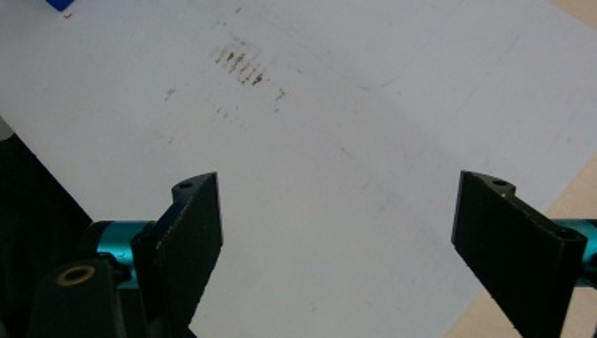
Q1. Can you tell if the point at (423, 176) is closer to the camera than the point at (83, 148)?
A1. yes

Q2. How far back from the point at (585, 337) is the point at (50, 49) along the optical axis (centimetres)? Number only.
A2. 13.6

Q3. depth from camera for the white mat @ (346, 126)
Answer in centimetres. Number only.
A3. 36.6

